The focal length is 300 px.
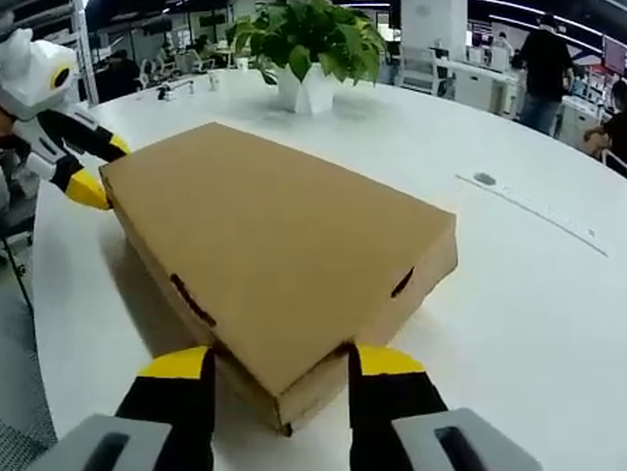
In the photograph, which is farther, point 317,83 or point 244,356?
point 317,83

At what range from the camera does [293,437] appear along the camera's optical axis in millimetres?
152

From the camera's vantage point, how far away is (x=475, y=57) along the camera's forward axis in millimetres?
4028

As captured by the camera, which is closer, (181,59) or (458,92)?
(458,92)

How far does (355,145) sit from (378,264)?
412mm

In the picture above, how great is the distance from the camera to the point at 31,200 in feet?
5.268

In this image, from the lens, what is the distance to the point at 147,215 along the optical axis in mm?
173

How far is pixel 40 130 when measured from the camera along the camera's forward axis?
16.7 centimetres

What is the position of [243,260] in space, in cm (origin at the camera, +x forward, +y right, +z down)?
(14.2, -3.4, 1.2)

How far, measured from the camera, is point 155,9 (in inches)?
172.16

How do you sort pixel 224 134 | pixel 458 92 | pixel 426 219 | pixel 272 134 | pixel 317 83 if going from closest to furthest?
pixel 426 219 < pixel 224 134 < pixel 272 134 < pixel 317 83 < pixel 458 92

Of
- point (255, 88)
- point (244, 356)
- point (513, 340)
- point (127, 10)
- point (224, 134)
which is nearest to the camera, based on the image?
point (244, 356)

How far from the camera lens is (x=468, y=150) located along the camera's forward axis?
1.712 feet

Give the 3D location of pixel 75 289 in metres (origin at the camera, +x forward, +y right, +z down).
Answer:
(0.229, -0.241, 0.061)

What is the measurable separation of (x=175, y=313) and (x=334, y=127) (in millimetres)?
496

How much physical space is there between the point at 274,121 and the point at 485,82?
2756 mm

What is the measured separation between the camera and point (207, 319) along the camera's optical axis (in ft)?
0.374

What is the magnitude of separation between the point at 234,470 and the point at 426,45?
5.772 metres

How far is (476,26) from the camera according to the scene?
14.018 feet

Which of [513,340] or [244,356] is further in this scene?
[513,340]

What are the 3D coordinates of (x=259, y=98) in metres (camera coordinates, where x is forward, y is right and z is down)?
(0.844, -0.159, -0.428)

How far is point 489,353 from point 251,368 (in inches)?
7.68

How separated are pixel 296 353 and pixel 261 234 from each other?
0.240ft
